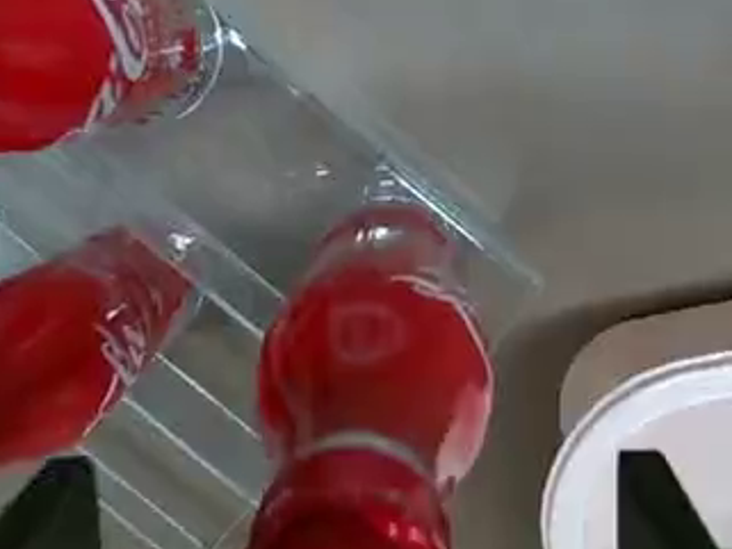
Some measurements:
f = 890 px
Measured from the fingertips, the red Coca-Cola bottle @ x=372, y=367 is 0.6 in away.
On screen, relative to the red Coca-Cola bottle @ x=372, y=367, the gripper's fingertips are lower.
